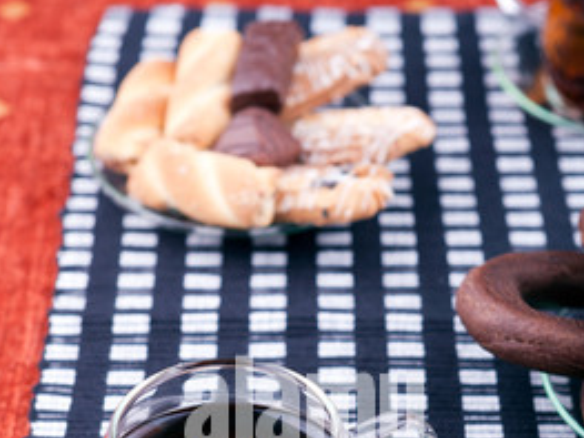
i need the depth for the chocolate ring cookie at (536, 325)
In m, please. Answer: 0.750 m.
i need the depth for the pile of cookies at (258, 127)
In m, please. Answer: 0.871 m.
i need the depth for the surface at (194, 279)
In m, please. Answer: 0.862 m.
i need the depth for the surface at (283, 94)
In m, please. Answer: 0.895 m.
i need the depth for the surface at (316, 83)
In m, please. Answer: 0.918 m.
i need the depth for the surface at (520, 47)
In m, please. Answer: 1.006 m.
